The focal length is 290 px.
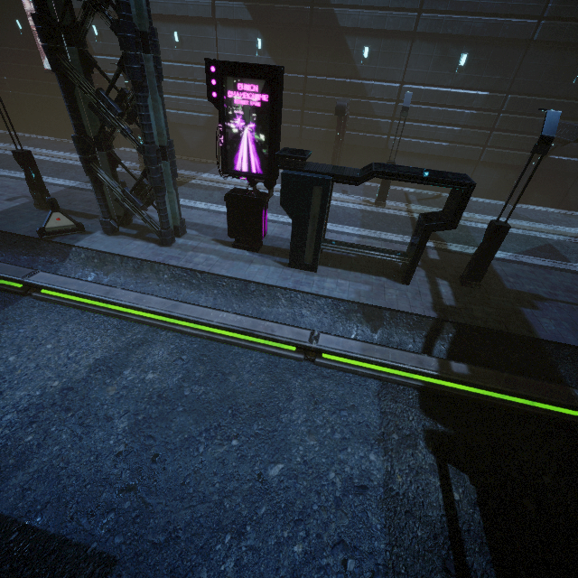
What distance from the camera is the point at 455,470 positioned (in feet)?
21.7

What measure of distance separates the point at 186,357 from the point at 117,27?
9.14 meters

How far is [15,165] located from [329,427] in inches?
944

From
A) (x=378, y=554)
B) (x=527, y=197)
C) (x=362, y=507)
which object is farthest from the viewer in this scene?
(x=527, y=197)

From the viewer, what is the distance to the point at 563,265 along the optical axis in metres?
12.9

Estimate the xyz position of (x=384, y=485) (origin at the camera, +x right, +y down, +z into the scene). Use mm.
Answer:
(2063, 4253, 6258)

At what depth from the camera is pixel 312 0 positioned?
16.7 meters

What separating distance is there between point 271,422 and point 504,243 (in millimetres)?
14311

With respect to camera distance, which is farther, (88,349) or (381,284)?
(381,284)

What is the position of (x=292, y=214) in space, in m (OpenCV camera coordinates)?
(0.11, -2.52, 9.77)

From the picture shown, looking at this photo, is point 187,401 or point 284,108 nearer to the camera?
point 187,401

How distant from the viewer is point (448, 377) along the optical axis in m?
7.86

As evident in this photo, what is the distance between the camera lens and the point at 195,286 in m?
10.5

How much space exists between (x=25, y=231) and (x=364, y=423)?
569 inches

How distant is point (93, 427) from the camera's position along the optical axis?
6.77m

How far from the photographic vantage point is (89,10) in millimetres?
8500

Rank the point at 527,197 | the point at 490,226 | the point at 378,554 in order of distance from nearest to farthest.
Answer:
the point at 378,554 → the point at 490,226 → the point at 527,197

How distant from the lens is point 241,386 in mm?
7938

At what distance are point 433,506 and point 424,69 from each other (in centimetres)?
2128

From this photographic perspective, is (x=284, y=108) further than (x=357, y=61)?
Yes

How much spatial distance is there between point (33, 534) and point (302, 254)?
930 cm

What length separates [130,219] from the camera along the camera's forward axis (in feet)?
41.8

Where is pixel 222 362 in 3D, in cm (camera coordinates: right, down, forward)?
(-196, 218, 855)
